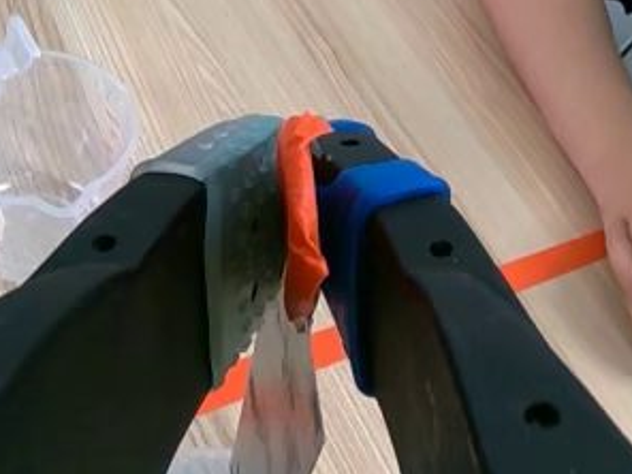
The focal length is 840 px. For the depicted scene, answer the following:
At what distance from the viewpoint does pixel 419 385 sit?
0.282 ft

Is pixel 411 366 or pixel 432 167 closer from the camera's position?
pixel 411 366

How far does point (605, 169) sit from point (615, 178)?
0.043 ft

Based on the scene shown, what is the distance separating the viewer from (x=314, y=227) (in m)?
0.113

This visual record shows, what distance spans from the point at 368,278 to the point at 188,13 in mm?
508

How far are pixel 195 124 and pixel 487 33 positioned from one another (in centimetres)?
26.9

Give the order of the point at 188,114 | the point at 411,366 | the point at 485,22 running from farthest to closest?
the point at 485,22
the point at 188,114
the point at 411,366

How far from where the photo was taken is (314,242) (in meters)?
0.112

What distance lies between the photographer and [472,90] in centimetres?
61.3

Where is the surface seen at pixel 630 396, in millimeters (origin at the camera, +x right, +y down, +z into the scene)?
(185, 93, 491)

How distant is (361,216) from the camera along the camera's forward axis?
103 mm

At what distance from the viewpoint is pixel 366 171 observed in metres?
0.109

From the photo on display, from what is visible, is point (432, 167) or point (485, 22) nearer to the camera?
point (432, 167)

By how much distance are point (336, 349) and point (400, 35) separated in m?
0.279

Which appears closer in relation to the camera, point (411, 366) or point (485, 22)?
point (411, 366)

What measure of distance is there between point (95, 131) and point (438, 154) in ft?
0.769

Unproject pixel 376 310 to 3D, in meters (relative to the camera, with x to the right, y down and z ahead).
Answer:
(0.008, 0.009, 0.104)

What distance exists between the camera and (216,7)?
0.592 m

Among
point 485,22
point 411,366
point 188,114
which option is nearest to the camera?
point 411,366

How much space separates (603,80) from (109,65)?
0.336 m

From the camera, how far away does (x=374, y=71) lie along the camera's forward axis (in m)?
0.595

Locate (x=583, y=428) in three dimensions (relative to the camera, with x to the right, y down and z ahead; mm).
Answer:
(21, 15, 67)

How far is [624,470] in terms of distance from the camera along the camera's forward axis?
0.063 meters
